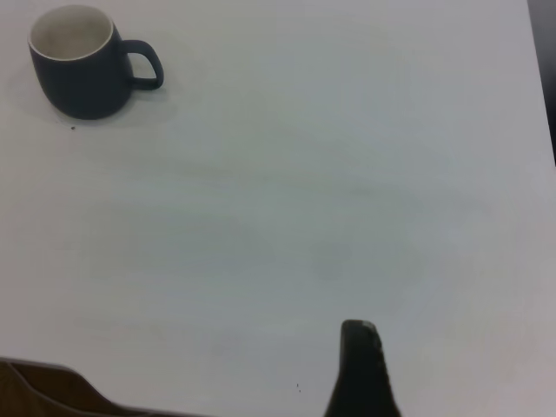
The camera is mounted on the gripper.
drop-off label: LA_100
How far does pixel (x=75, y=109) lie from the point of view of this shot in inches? 22.0
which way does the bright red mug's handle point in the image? The mug is actually dark blue-grey, not red, and its handle points right.
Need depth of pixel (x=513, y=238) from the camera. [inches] 20.6
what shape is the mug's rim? The rim is round, and looks like an oval from this angle.
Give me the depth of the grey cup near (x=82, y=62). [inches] 19.7
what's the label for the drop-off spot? The drop-off label is LA_100.
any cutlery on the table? No, none visible.
